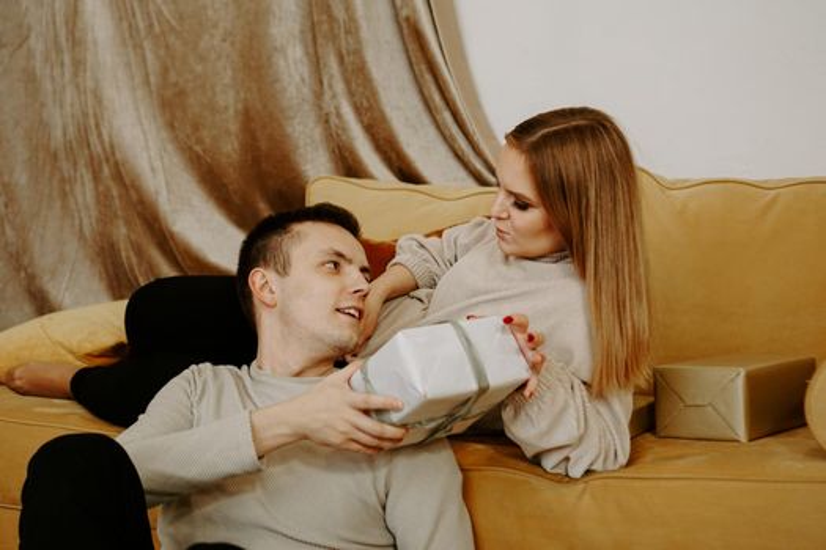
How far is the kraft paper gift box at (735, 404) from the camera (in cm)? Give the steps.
Edges: (654, 403), (804, 397)
True size ≈ 23.7 cm
Size in pixels = sqrt((804 - 654)^2 + (403 - 397)^2) = 150 px
Focal length ≈ 900 px
Depth = focal length * true size / size in pixels = 900 * 23.7 / 150 = 142.2 cm
